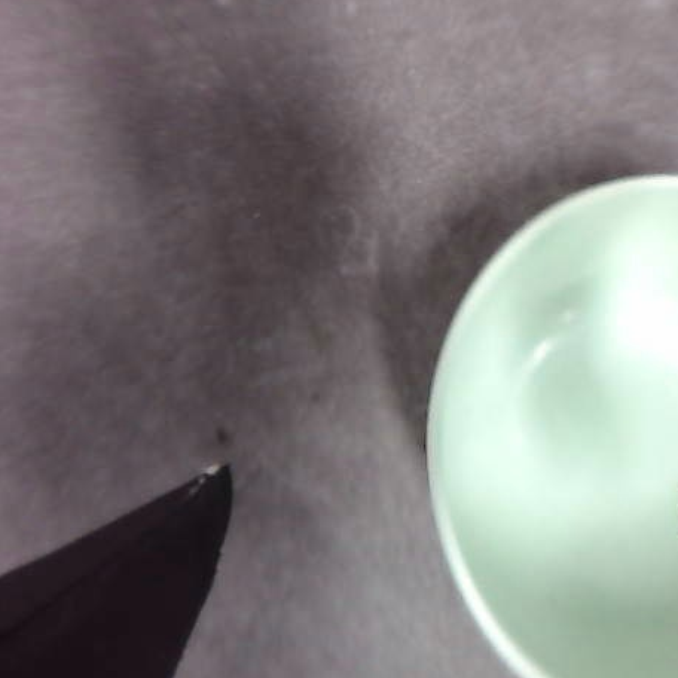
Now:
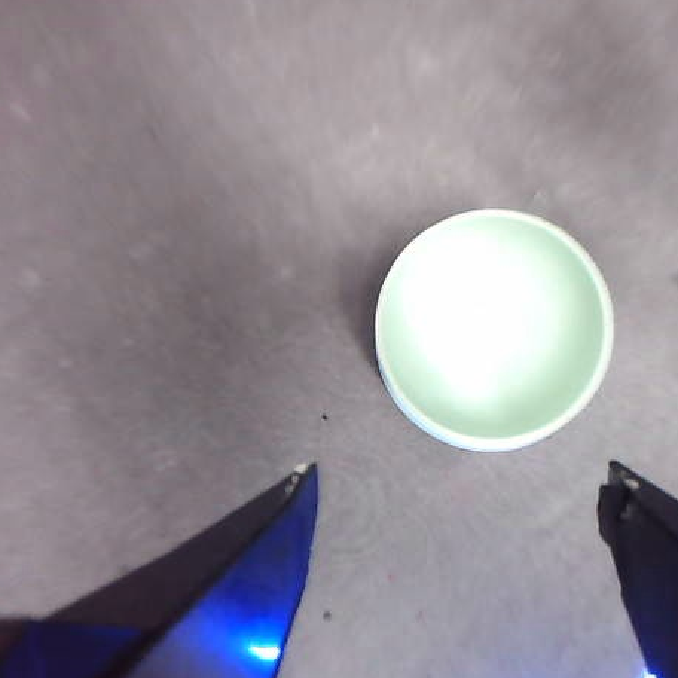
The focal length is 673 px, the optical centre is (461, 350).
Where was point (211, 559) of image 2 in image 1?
on the gripper
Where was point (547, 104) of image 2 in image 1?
out of view
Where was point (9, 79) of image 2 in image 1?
out of view
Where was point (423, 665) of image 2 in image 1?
out of view
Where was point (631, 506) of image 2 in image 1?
on the gripper
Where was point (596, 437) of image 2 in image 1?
out of view
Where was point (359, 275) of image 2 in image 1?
out of view
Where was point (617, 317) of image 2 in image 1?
out of view
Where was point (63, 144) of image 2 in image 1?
out of view
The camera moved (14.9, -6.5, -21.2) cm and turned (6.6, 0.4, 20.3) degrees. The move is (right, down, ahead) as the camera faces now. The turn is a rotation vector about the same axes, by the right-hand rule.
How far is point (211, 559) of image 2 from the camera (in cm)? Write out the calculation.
Same point in image 1: it moves with the camera, so can't triangulate
Depth by eye: about 8.5 cm
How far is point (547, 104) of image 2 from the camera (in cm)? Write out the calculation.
Same point in image 1: out of view, so can't triangulate
Depth by eye: about 55.0 cm
